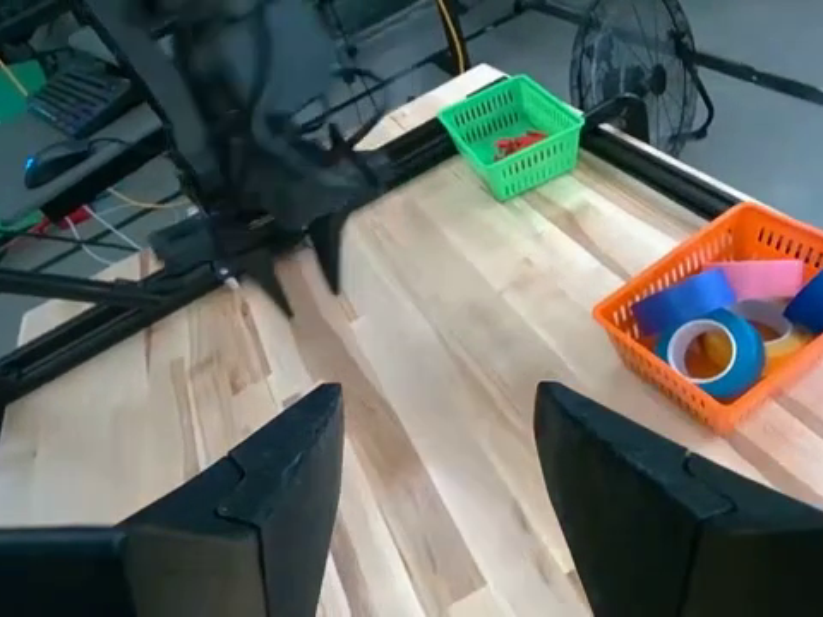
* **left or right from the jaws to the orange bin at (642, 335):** Right
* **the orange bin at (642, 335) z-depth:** 0.388 m
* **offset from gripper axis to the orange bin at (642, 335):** Right 0.162 m and down 0.098 m
